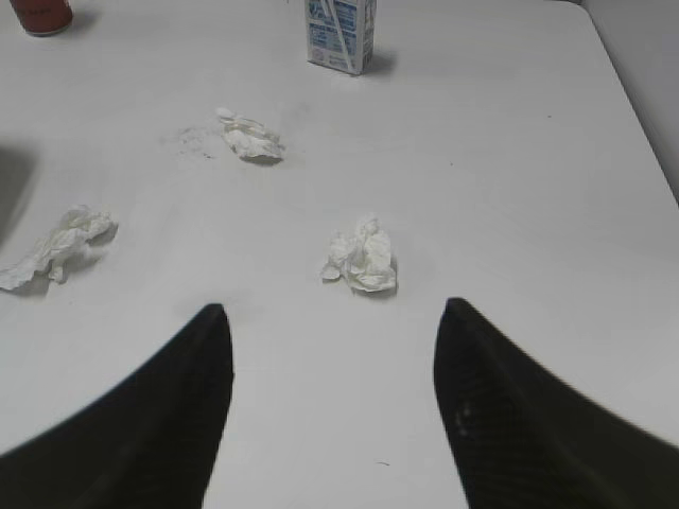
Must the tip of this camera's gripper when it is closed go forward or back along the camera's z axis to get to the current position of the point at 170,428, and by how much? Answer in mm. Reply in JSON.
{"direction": "back", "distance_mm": 42}

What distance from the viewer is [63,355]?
0.352m

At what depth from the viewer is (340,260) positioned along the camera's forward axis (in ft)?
1.302

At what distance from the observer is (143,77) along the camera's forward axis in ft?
1.764

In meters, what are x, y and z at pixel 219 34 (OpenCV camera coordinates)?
(-0.137, -0.224, 0.585)

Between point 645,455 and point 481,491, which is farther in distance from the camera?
point 481,491

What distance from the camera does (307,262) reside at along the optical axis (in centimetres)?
39.8

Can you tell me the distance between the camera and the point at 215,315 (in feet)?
0.360

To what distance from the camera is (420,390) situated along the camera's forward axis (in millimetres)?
336

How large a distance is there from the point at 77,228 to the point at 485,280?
308 millimetres

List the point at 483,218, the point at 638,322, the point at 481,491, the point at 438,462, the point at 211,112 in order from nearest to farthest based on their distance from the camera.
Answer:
1. the point at 481,491
2. the point at 438,462
3. the point at 638,322
4. the point at 483,218
5. the point at 211,112

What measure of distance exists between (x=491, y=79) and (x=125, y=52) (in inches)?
15.30

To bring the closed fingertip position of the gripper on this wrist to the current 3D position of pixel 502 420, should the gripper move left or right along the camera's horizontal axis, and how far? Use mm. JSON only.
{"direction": "right", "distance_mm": 26}

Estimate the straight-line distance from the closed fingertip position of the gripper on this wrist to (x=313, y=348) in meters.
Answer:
0.240

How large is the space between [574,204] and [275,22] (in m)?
0.382

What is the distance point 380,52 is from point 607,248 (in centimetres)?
30.8

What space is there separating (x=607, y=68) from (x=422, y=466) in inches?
17.61

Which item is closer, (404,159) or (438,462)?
(438,462)

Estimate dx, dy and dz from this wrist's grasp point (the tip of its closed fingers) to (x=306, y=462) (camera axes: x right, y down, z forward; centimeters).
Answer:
(-2.0, 11.0, 18.9)

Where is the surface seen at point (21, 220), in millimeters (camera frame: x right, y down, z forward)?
(-258, -12, 423)

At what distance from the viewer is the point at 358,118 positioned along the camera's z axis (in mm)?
498

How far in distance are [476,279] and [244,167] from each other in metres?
0.221

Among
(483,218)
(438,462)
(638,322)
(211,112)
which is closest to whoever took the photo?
(438,462)

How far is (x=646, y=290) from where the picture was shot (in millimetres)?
381

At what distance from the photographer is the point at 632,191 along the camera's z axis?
17.25 inches

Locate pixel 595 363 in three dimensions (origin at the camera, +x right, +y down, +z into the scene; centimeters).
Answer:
(16.8, 8.5, 34.7)
